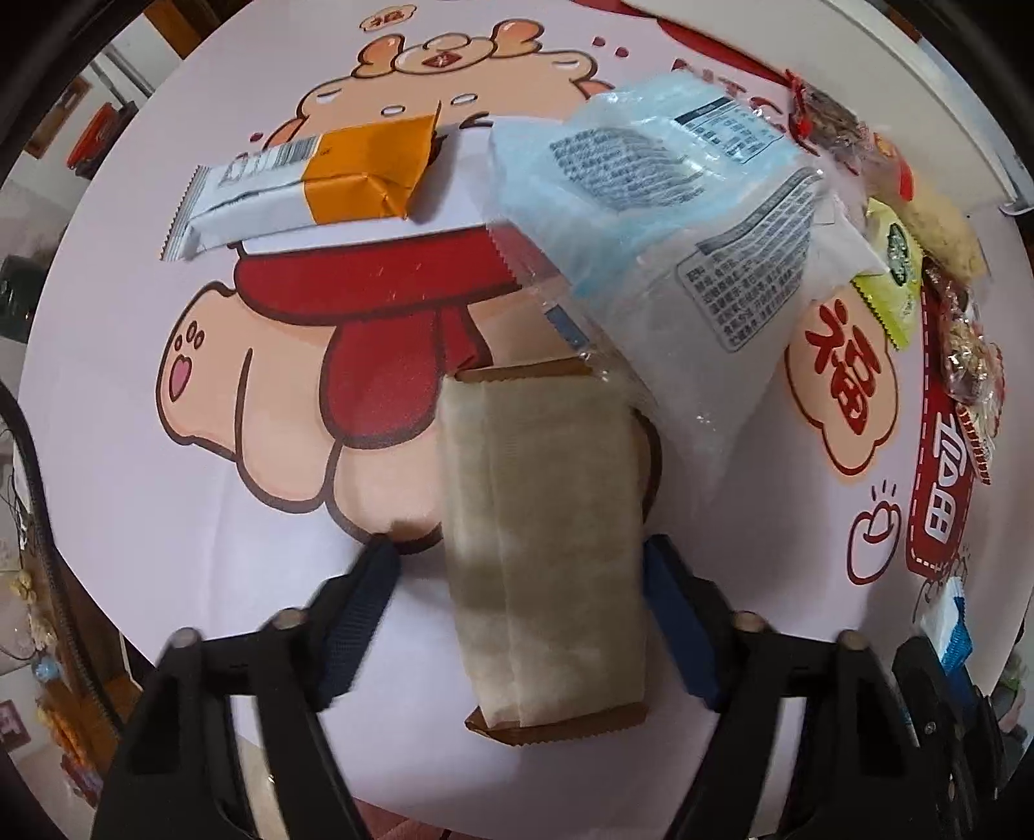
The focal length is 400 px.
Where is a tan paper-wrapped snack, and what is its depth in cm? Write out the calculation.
Pixel: (547, 550)
Opposite edges: (444, 554), (642, 540)
Size in the image = sqrt((642 - 444)**2 + (554 - 540)**2) = 198 px
Real size ~ 5.6 cm
Distance = focal length * real size / size in the image = 400 * 5.6 / 198 = 11.3 cm
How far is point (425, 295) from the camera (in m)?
0.123
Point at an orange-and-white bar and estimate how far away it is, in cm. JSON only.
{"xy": [303, 193], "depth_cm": 10.6}
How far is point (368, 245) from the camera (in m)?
0.123
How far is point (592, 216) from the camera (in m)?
0.082
